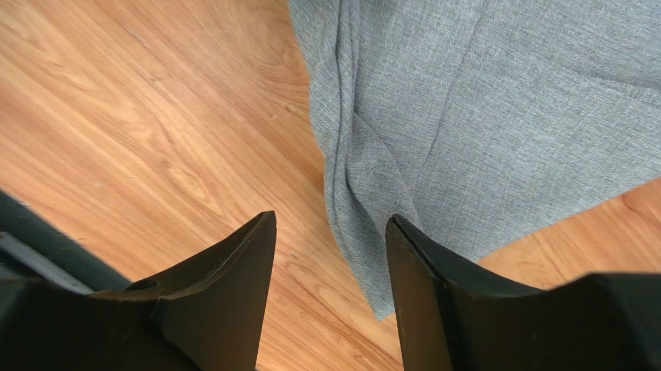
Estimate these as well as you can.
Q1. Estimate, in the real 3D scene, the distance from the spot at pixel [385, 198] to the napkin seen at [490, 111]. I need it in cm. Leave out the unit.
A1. 8.0

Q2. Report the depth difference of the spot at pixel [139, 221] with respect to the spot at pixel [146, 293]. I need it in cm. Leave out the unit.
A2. 13.6

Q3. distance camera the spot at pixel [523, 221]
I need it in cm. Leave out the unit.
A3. 21.0

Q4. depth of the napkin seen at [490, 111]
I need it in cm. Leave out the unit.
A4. 19.6

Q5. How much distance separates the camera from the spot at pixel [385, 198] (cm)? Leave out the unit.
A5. 18.8

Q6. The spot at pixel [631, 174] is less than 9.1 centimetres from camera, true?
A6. no

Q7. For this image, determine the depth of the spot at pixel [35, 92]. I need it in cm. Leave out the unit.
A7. 18.0

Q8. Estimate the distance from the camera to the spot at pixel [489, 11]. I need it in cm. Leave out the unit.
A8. 18.1

